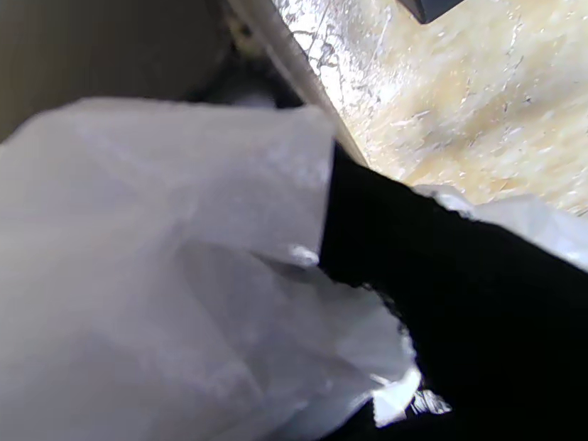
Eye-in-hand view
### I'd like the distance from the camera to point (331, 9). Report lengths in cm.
22.4 centimetres.

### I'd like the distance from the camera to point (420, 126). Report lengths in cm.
35.7 centimetres.

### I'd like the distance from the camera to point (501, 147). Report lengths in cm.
43.0 centimetres.

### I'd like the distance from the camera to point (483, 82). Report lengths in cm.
32.9 centimetres.

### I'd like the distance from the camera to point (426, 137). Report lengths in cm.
37.6 centimetres.

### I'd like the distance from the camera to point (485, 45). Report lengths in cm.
29.2 centimetres.

